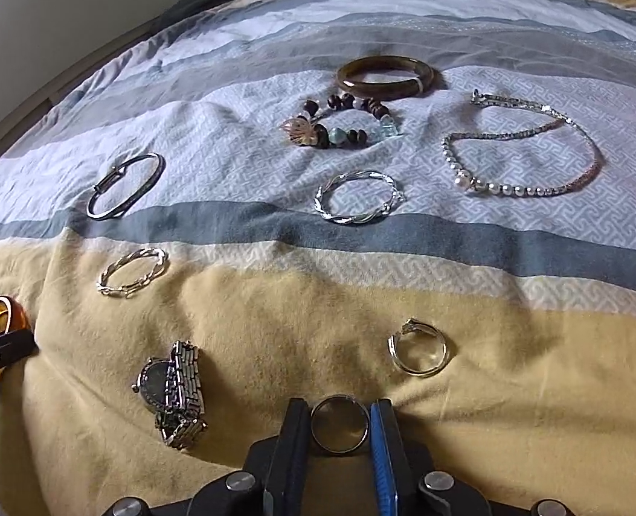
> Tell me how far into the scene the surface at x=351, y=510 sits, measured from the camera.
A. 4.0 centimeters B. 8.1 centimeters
B
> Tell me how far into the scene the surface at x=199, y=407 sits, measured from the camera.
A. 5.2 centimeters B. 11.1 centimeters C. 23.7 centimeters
B
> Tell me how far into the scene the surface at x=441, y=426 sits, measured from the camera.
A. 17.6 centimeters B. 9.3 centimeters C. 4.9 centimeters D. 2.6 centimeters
B
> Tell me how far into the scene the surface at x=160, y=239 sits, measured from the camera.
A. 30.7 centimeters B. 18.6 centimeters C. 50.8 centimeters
B
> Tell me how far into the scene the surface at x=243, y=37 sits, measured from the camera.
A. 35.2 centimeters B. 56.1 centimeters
B
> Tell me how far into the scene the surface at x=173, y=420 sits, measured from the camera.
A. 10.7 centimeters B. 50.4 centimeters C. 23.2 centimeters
A
